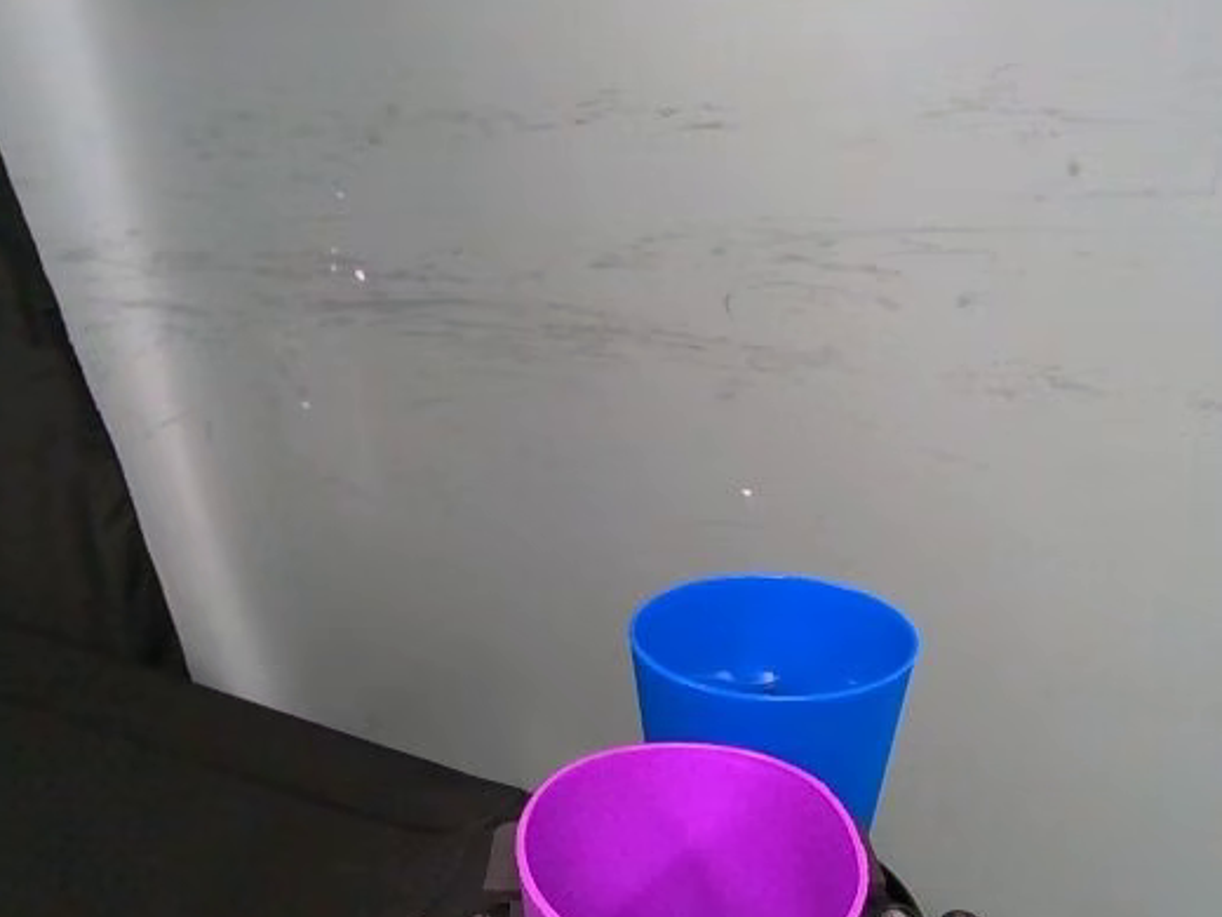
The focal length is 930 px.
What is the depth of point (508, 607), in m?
0.802
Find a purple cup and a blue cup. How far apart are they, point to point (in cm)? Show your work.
Purple cup: pixel (694, 875), depth: about 16.0 cm
Blue cup: pixel (788, 668), depth: about 23.0 cm
Difference across the image: about 4.0 cm
Depth difference = 23.0 - 16.0 = 7.0 cm
Total distance = sqrt(difference across the image^2 + depth difference^2) = sqrt(4.0^2 + 7.0^2) = 8.1 cm
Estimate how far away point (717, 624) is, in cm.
23.0
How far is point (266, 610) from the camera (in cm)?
97.0
